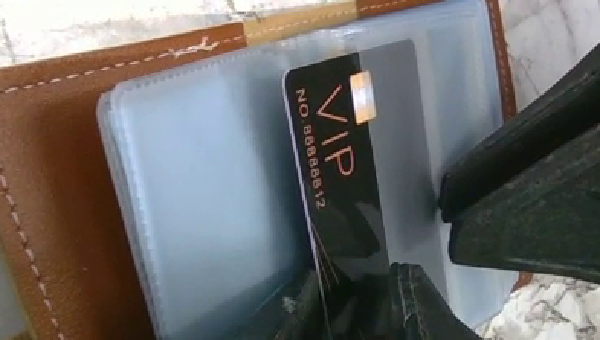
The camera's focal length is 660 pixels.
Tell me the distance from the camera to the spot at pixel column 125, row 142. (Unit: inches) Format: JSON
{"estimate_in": 4.3}
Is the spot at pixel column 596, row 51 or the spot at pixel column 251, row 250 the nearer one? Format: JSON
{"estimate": "spot at pixel column 251, row 250"}
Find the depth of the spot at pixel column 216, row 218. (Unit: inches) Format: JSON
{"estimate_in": 4.9}
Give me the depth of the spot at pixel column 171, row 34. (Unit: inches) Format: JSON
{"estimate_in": 5.5}
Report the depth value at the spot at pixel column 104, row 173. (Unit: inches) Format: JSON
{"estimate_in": 4.6}
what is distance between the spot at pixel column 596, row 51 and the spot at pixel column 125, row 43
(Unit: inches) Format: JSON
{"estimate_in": 4.5}
